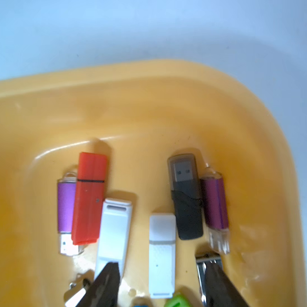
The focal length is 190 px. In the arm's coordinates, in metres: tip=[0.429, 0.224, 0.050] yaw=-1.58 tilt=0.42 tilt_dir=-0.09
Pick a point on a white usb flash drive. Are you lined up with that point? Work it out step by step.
White usb flash drive: at (161, 254)
Going straight down, the gripper lands at: (156, 246)
Gap right in the picture ≈ 0.003 m
Gap up in the picture ≈ -0.005 m
Picture right, in the arm's axes = (cos(yaw), sin(yaw)) = (cos(-1.58), sin(-1.58)) = (-0.009, -1.000)
Picture up, in the arm's axes = (-sin(yaw), cos(yaw)) = (1.000, -0.009)
Move = gap right × picture right + gap up × picture up = 0.003 × (-0.009, -1.000) + (-0.005) × (1.000, -0.009) = (-0.005, -0.003) m
Goal = tip + move = (0.429, 0.224) + (-0.005, -0.003) = (0.424, 0.221) m
Distance to move = √((-0.005)² + (-0.003)²) = 0.006 m
Lined up (within 0.02 m)? 0.006 < 0.02, so yes
